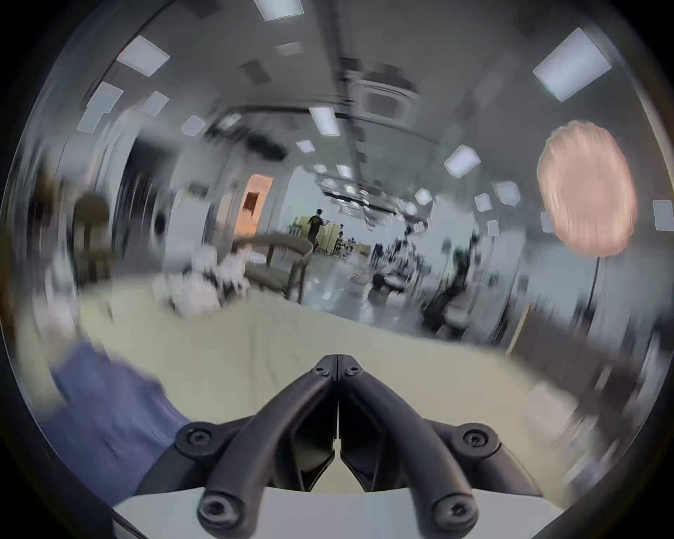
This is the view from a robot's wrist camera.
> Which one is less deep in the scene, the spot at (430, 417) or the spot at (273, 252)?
the spot at (430, 417)
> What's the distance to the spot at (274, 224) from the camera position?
~694 cm
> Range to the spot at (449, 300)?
~249 cm
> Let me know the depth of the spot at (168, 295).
~57 cm
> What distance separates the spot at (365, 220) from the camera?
~740 cm
